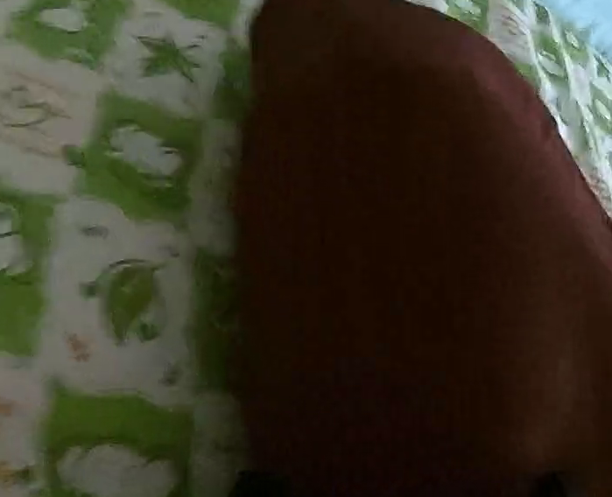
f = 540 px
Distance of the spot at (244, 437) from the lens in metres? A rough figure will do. 0.14 m.
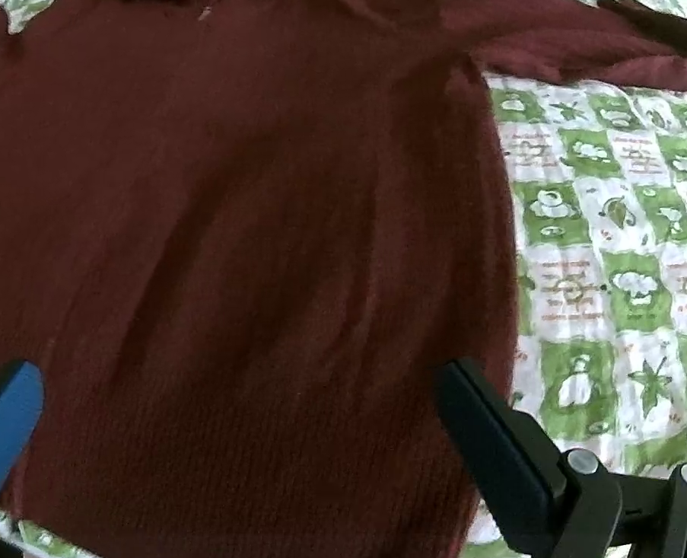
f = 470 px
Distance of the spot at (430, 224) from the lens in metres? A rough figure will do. 0.23 m.
